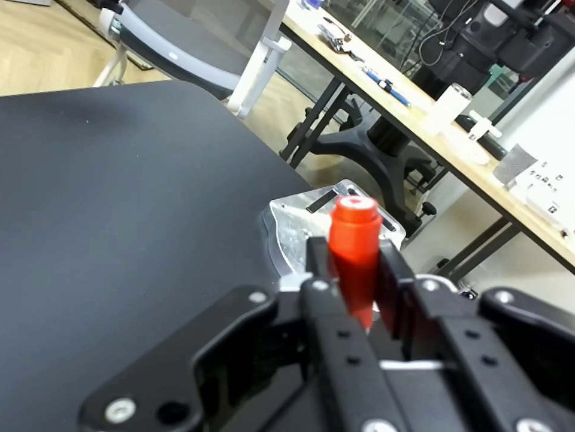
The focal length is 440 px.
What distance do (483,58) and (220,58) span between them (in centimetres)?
131.9

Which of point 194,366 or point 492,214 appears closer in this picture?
point 194,366

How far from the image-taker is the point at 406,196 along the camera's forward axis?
113.38 inches

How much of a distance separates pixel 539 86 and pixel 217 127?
2.305 m

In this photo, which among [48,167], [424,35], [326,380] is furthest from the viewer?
[424,35]

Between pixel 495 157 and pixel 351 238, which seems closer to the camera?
pixel 351 238

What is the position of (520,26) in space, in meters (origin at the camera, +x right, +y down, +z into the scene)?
(1.047, -0.851, 2.017)

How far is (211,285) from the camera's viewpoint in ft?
1.384

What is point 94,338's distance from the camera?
321 mm

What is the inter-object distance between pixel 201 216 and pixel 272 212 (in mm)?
88

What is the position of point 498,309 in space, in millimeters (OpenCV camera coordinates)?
(56, 25, 118)

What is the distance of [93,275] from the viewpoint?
0.357 m

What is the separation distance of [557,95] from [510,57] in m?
0.299

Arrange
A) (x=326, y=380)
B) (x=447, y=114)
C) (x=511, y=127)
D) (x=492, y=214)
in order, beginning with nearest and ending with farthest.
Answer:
(x=326, y=380), (x=447, y=114), (x=492, y=214), (x=511, y=127)

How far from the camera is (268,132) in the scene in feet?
8.529

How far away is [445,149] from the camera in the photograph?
1.545 meters

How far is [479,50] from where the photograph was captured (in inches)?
81.85

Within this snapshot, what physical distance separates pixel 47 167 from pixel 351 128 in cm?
254.4

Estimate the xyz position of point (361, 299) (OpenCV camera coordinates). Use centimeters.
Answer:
(2.8, 3.2, 16.7)

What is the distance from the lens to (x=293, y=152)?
198.4 cm

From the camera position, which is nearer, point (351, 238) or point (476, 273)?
point (351, 238)

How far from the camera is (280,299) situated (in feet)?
0.420

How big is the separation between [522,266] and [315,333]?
2.197m
